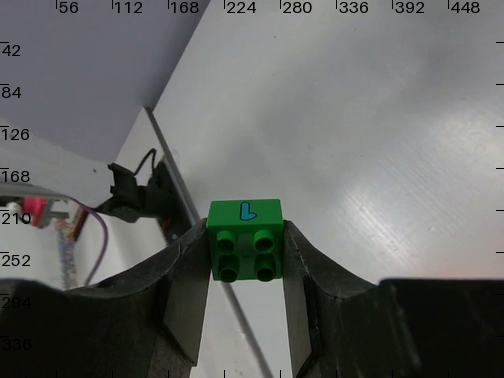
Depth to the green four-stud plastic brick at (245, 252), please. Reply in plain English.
The green four-stud plastic brick at (245, 252) lies at roughly 13.2 cm from the camera.
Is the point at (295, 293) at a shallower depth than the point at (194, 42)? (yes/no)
Yes.
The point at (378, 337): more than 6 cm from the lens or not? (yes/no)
No.
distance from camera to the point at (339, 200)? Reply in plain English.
The camera's distance to the point at (339, 200) comes out to 37.0 cm.
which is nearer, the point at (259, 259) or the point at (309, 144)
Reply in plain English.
Between the point at (259, 259) and the point at (309, 144), the one more in the foreground is the point at (259, 259).
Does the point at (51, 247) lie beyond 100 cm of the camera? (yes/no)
Yes.
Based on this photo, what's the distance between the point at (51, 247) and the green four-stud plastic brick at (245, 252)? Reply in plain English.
The distance of the point at (51, 247) from the green four-stud plastic brick at (245, 252) is about 278.3 cm.
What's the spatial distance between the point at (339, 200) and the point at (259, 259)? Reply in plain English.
The distance separating the point at (339, 200) and the point at (259, 259) is roughly 25.8 cm.
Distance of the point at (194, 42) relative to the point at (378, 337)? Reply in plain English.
The segment joining the point at (378, 337) and the point at (194, 42) has a length of 72.1 cm.
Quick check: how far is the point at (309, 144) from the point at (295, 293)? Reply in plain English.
The 3D distance between the point at (309, 144) and the point at (295, 293) comes to 34.3 cm.
